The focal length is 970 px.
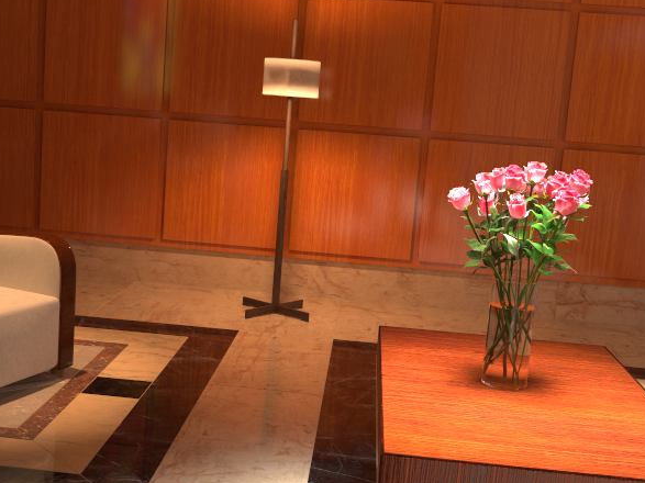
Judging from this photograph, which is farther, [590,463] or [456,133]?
[456,133]

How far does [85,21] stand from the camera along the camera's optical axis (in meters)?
5.93

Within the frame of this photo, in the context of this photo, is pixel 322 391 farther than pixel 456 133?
No

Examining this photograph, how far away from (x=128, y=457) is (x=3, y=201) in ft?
10.8

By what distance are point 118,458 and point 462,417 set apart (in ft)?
4.70

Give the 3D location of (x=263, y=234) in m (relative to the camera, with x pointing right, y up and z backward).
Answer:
(-0.37, 0.04, -6.06)

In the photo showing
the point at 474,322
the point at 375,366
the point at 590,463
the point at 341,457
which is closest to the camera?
the point at 590,463

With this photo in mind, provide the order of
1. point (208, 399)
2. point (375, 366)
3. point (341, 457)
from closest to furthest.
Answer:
point (341, 457)
point (208, 399)
point (375, 366)

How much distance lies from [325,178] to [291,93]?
3.30ft

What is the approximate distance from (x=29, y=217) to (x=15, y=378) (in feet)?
8.27

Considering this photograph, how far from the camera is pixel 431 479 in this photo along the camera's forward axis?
2.04 metres

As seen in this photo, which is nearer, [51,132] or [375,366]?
[375,366]

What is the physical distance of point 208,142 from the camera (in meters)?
5.99

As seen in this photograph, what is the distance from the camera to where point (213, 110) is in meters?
5.96

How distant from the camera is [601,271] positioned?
5.98 meters

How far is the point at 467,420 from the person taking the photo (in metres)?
2.29

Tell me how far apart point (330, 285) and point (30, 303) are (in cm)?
259

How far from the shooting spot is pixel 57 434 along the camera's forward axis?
344 centimetres

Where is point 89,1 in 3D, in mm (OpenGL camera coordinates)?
(-1426, 1469, -5909)

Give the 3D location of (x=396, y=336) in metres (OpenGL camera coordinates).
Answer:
(0.23, -0.30, -3.05)

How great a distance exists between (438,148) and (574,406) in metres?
3.59

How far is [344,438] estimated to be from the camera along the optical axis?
143 inches

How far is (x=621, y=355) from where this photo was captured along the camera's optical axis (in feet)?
17.3
